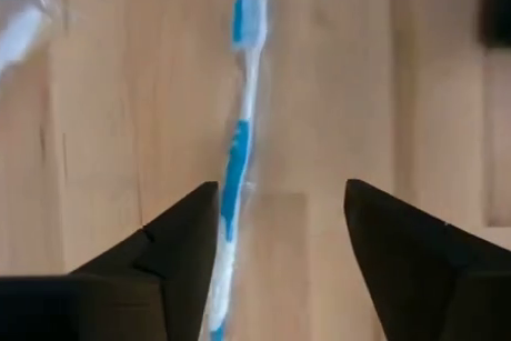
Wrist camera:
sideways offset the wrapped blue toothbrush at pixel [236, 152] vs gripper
About 2.0 cm left.
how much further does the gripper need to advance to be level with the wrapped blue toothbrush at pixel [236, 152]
Close to 7.8 cm.
